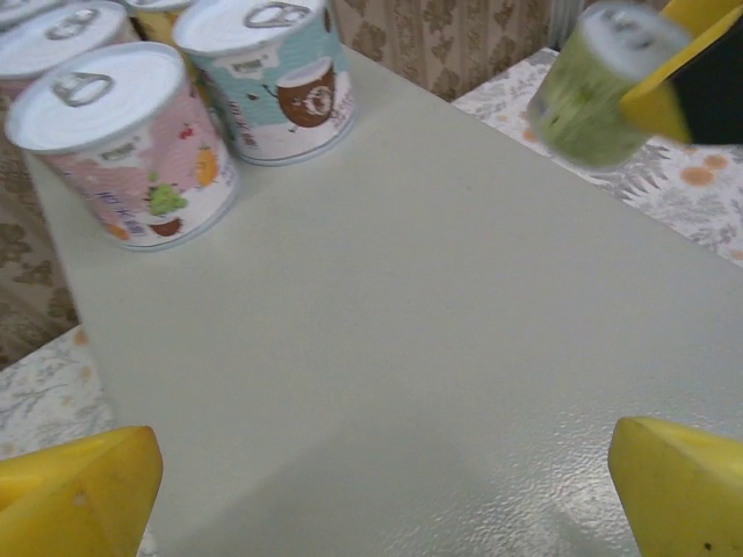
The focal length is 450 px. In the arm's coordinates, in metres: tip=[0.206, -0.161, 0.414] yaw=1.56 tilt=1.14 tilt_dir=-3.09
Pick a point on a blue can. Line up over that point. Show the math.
Blue can: pixel (269, 58)
Where the gripper would land: (410, 501)
Offset right in the picture ≈ -0.045 m
Offset up in the picture ≈ 0.165 m
Picture right, in the arm's axes = (cos(yaw), sin(yaw)) = (cos(1.56), sin(1.56)) = (0.011, 1.000)
Picture up, in the arm's axes = (-sin(yaw), cos(yaw)) = (-1.000, 0.011)
Move = offset right · picture right + offset up · picture up = -0.045 · (0.011, 1.000) + 0.165 · (-1.000, 0.011) = (-0.165, -0.043) m
New position = tip + move = (0.206, -0.161) + (-0.165, -0.043) = (0.041, -0.204) m
Length of the move = √((-0.165)² + (-0.043)²) = 0.171 m
Lined up to begin with (within 0.02 m)? 0.171 ≥ 0.02, so no
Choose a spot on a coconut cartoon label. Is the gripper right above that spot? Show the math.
Coconut cartoon label: pixel (160, 182)
Where the gripper would land: (410, 501)
Offset right in the picture ≈ -0.095 m
Offset up in the picture ≈ 0.120 m
Picture right, in the arm's axes = (cos(yaw), sin(yaw)) = (cos(1.56), sin(1.56)) = (0.011, 1.000)
Picture up, in the arm's axes = (-sin(yaw), cos(yaw)) = (-1.000, 0.011)
Move = offset right · picture right + offset up · picture up = -0.095 · (0.011, 1.000) + 0.120 · (-1.000, 0.011) = (-0.121, -0.094) m
New position = tip + move = (0.206, -0.161) + (-0.121, -0.094) = (0.085, -0.255) m
Length of the move = √((-0.121)² + (-0.094)²) = 0.153 m
Lined up (within 0.02 m)? 0.153 ≥ 0.02, so no
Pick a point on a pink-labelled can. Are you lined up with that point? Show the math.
Pink-labelled can: pixel (117, 118)
Where the gripper would land: (410, 501)
Offset right in the picture ≈ -0.100 m
Offset up in the picture ≈ 0.127 m
Picture right, in the arm's axes = (cos(yaw), sin(yaw)) = (cos(1.56), sin(1.56)) = (0.011, 1.000)
Picture up, in the arm's axes = (-sin(yaw), cos(yaw)) = (-1.000, 0.011)
Move = offset right · picture right + offset up · picture up = -0.100 · (0.011, 1.000) + 0.127 · (-1.000, 0.011) = (-0.128, -0.099) m
New position = tip + move = (0.206, -0.161) + (-0.128, -0.099) = (0.078, -0.260) m
Length of the move = √((-0.128)² + (-0.099)²) = 0.162 m
Lined up (within 0.02 m)? 0.162 ≥ 0.02, so no
